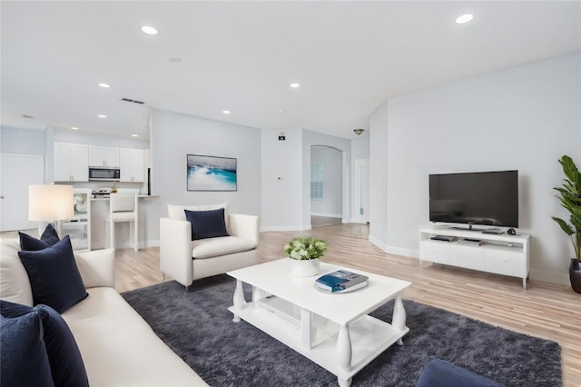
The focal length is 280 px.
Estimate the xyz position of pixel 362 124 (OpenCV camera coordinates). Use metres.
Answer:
(1.69, -1.62, 6.61)

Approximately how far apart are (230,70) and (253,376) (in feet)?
10.7

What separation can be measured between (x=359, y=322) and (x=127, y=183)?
7.84 metres

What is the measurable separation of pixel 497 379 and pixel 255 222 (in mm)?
2549

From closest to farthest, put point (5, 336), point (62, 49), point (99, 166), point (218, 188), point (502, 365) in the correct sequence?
1. point (5, 336)
2. point (502, 365)
3. point (62, 49)
4. point (218, 188)
5. point (99, 166)

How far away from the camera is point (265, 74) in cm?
370

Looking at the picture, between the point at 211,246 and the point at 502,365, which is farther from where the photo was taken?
the point at 211,246

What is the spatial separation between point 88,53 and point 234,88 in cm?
177

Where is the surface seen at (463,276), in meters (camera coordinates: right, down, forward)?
(2.12, 1.02, 3.47)

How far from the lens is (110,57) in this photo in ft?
10.5

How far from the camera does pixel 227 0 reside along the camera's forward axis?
2234mm

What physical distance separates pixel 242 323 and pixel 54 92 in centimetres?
464

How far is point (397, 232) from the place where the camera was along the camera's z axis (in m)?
4.55

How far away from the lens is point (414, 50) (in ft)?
9.95

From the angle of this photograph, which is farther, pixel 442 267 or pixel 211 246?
pixel 442 267

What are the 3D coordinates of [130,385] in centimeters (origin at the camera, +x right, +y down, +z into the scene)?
(-54, 65, 96)

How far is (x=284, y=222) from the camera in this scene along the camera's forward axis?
283 inches

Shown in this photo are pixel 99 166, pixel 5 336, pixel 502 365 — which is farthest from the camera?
pixel 99 166

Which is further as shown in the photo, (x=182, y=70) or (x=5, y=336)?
(x=182, y=70)

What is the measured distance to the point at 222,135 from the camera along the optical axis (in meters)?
6.26

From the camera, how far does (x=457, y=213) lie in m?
3.71

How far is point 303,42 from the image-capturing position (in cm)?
287

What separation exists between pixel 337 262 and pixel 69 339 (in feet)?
11.5
